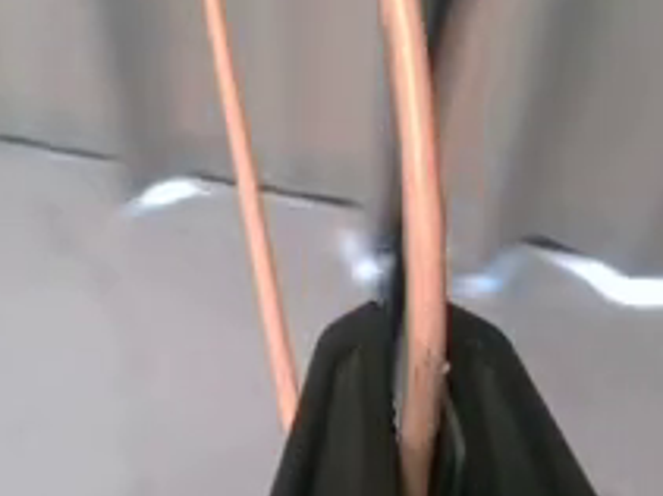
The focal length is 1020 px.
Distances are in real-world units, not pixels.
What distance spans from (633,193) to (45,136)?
37.55 inches

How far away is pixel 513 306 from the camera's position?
5.117 feet

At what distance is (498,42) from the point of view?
134.1 centimetres

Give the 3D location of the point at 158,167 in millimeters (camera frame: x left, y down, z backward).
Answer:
(280, -125, -1661)

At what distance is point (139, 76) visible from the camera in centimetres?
153.7

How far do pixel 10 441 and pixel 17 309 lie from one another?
22.9 centimetres

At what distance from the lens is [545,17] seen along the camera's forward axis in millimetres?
1294

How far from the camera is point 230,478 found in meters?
1.32

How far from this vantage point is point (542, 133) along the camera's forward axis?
4.673 ft

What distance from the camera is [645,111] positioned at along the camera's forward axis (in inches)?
54.08

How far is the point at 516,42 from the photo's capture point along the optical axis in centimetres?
132.5

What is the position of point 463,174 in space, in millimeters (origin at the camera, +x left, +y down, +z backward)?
(-185, -100, -1457)

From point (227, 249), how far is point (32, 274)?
0.977ft

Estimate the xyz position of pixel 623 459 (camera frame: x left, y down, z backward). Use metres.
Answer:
(-0.405, 0.296, -1.390)

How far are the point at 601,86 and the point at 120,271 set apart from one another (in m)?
0.74

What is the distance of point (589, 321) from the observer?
1551 mm
